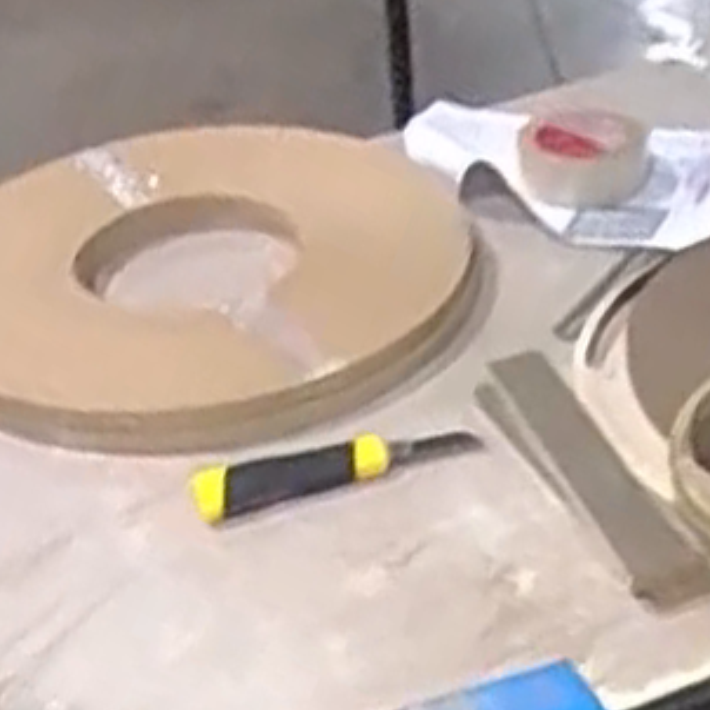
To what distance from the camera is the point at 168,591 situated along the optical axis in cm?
95.8

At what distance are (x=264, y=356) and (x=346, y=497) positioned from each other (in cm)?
14.2

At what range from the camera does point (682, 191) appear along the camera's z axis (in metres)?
1.299

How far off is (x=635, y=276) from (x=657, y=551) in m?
0.290

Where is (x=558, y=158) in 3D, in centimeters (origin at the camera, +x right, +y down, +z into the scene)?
(16.2, -15.6, 132.2)

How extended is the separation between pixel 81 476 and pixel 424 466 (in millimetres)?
228

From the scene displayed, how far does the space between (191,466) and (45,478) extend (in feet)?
0.342

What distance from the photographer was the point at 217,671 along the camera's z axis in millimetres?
894

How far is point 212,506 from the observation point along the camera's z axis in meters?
1.015

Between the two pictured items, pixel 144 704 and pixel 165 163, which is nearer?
pixel 144 704

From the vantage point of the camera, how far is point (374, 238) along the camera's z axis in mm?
1283

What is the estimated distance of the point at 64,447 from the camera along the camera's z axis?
3.595 feet

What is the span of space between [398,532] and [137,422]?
21.2cm

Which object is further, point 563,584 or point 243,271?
point 243,271

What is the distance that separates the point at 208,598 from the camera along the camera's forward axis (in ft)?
3.113

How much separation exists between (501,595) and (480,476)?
101mm

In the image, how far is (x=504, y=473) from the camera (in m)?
1.020

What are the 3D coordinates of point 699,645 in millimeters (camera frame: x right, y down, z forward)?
(186, 157, 890)

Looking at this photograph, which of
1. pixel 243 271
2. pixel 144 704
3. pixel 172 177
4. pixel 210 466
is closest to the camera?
pixel 144 704

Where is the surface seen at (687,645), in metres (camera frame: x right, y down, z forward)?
(0.181, 0.158, 0.894)

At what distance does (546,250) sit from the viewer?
1.247 meters

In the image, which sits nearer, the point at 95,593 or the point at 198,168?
the point at 95,593

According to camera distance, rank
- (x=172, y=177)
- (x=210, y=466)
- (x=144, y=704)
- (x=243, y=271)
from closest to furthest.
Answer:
(x=144, y=704)
(x=210, y=466)
(x=243, y=271)
(x=172, y=177)
